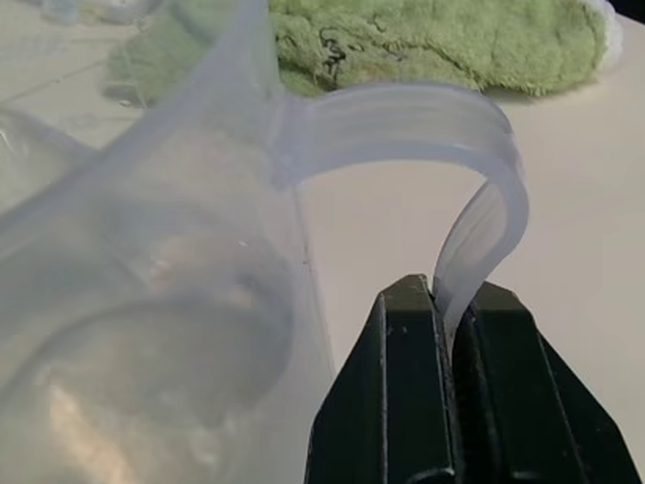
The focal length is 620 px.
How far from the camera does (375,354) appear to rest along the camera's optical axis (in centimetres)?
7.1

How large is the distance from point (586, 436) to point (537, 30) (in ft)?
0.704

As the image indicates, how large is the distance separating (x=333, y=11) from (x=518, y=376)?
209 millimetres

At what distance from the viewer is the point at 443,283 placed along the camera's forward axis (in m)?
0.081

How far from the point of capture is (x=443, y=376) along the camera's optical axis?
0.068m

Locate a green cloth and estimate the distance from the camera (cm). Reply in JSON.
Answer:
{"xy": [452, 7], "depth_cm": 24.6}

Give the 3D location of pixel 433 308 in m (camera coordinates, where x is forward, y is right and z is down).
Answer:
(0.077, 0.014, 0.008)

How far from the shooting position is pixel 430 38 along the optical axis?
0.785 feet

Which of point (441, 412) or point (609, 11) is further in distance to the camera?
point (609, 11)

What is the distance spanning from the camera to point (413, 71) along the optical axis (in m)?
0.234

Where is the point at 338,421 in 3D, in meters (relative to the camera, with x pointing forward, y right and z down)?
(0.064, 0.002, 0.019)

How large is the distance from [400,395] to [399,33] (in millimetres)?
201

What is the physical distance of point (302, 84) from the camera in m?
0.229

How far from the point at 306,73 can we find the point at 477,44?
0.068 meters

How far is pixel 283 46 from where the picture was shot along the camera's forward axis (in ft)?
0.774

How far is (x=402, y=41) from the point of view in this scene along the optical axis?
0.782 ft
